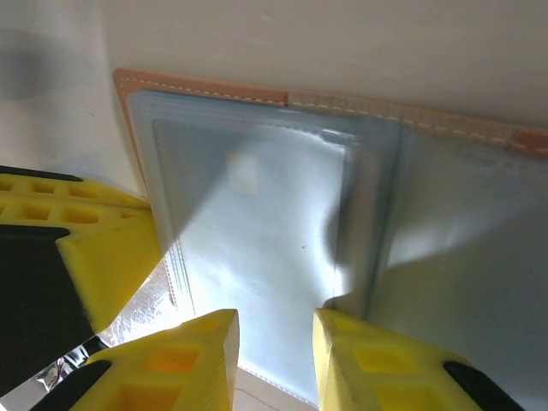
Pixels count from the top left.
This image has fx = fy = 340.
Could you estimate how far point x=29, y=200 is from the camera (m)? 0.104
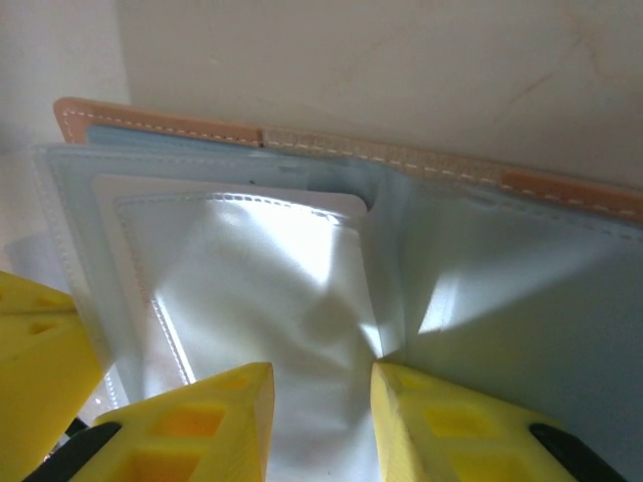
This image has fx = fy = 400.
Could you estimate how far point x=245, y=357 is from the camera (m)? 0.104
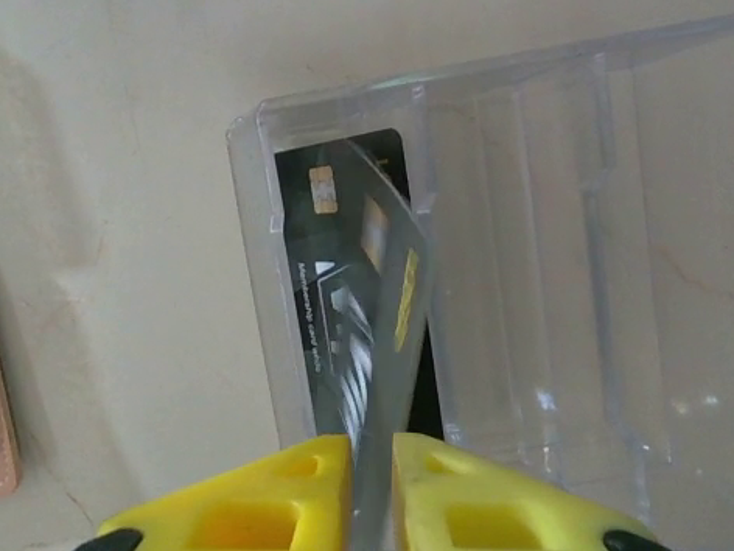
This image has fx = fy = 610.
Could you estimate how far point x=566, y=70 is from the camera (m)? 0.162
